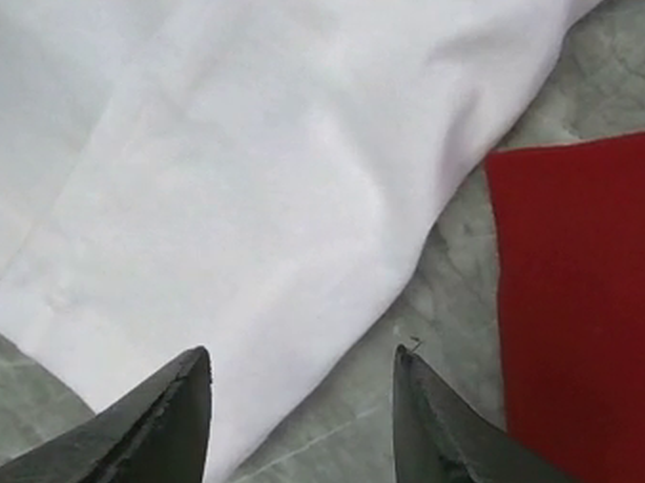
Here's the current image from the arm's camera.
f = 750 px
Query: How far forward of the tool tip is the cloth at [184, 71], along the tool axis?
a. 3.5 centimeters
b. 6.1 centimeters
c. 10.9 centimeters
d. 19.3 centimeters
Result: c.
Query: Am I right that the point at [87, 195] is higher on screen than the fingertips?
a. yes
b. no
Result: a.
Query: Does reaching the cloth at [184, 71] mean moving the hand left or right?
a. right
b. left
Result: b.
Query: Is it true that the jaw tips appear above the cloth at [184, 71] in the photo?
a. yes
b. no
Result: b.
